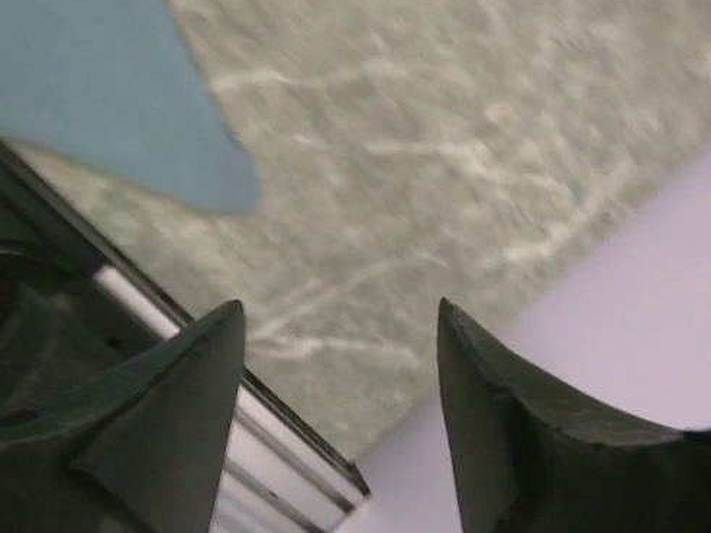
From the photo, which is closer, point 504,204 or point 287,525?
point 504,204

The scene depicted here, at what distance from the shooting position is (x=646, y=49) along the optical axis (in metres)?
0.376

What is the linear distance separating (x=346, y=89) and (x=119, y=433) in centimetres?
25.6

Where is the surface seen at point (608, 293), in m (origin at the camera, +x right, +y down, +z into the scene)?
(0.201, 0.021, 0.450)

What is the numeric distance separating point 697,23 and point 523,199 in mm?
174

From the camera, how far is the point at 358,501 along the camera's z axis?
0.444 metres

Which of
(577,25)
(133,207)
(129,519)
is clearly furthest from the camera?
(577,25)

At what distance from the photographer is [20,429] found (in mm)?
68

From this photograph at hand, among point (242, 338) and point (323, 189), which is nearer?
point (242, 338)

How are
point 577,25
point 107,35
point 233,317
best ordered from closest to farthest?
point 233,317, point 107,35, point 577,25

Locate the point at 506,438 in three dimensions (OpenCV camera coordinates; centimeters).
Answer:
(2.0, 2.3, 7.7)

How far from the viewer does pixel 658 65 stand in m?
0.386

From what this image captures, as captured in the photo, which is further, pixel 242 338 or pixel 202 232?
pixel 202 232

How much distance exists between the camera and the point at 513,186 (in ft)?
1.241

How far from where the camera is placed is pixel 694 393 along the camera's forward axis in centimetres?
37.3

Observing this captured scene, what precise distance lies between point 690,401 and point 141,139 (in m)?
0.368

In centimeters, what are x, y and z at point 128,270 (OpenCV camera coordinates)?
(-11.8, 0.2, 29.7)

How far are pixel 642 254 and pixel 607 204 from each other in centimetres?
6.4

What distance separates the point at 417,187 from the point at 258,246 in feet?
0.339

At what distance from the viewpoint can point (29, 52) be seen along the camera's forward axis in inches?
9.32

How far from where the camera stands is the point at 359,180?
1.077ft

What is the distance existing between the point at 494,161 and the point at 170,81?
0.203m

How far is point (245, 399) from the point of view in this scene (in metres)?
0.361
